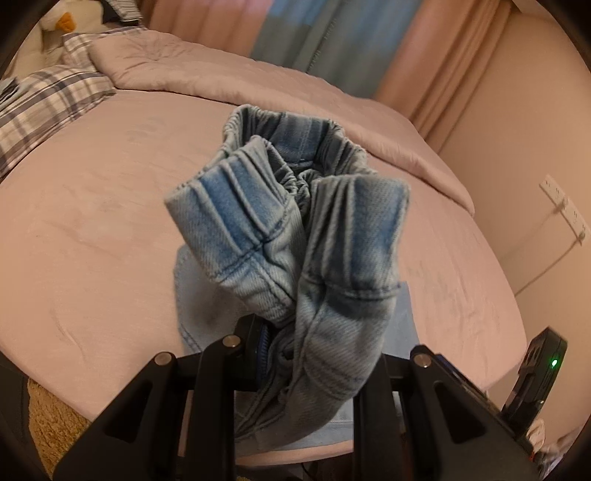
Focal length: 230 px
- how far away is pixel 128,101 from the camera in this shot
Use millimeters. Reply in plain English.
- Close to 431 mm.
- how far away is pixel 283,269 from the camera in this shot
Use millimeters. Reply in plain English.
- Close to 79 mm.
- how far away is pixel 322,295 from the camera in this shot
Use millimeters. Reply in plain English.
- Close to 70 mm.
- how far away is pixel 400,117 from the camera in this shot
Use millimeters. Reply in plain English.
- Close to 1192 mm.
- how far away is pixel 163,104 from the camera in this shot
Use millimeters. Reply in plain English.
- Close to 474 mm.
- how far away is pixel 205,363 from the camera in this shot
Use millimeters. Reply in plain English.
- Close to 64 mm.
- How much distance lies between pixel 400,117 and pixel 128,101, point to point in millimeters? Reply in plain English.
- Around 1452 mm.
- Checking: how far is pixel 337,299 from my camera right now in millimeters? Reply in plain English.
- Somewhere near 65 mm.
